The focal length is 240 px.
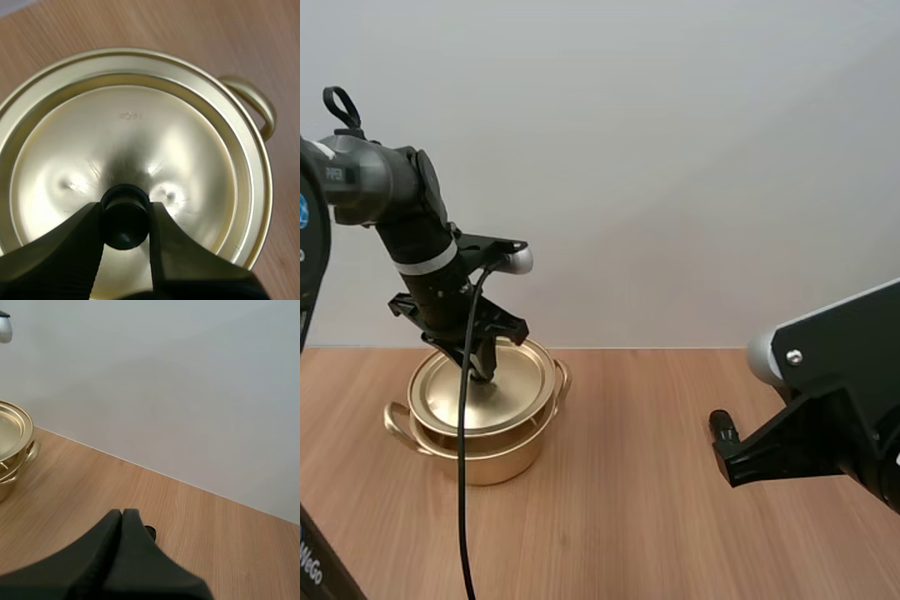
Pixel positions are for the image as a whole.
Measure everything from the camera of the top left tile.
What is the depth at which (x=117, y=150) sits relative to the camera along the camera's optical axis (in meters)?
0.138

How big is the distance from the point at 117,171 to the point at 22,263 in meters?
0.078

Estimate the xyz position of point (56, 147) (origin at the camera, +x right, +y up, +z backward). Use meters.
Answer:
(-0.052, 0.001, -0.136)

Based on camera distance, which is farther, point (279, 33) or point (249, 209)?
point (279, 33)

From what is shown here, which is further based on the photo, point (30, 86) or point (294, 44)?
point (294, 44)

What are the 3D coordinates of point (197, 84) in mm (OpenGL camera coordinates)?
(26, 35, -131)

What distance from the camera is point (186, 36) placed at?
227 mm

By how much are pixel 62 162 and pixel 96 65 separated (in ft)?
0.183

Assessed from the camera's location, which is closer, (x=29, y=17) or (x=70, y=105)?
(x=70, y=105)

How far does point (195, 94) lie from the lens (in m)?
0.133

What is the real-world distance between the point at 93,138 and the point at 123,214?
4.8 centimetres

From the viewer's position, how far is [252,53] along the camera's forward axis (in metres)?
0.232

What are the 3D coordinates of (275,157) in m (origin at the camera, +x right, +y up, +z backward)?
(0.125, -0.008, -0.240)

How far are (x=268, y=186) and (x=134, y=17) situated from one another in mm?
185

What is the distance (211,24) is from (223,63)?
38 mm

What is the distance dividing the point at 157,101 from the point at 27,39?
0.515 ft

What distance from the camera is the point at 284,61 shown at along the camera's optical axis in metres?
0.235

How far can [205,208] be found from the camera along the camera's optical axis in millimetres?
142

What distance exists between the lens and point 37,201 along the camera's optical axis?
0.137 metres

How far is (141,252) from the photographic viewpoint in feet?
0.451

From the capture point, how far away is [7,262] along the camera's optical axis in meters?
0.066
